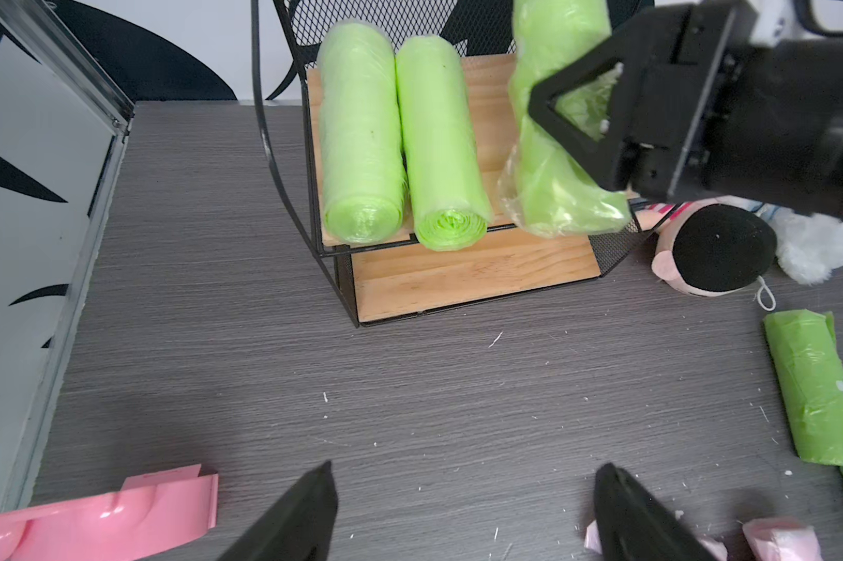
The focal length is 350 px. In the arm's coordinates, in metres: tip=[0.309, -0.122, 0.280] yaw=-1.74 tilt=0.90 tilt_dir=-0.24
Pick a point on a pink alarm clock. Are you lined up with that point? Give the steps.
Pink alarm clock: at (86, 532)
Going straight down, the gripper lands at: (432, 471)
Offset right in the image ≈ -0.209 m
Offset up in the image ≈ -0.030 m
Image right, in the arm's axes = (cos(yaw), sin(yaw)) = (cos(-1.74), sin(-1.74)) = (-0.168, -0.986)
Image up, in the arm's axes = (-sin(yaw), cos(yaw)) = (0.986, -0.168)
Move = offset right × image right + offset up × image up = -0.209 × (-0.168, -0.986) + (-0.030) × (0.986, -0.168) = (0.006, 0.211) m
Goal = tip + move = (0.309, -0.122) + (0.006, 0.211) = (0.315, 0.089) m
Length of the move = √(0.006² + 0.211²) = 0.211 m
Lined up (within 0.02 m)? 0.211 ≥ 0.02, so no
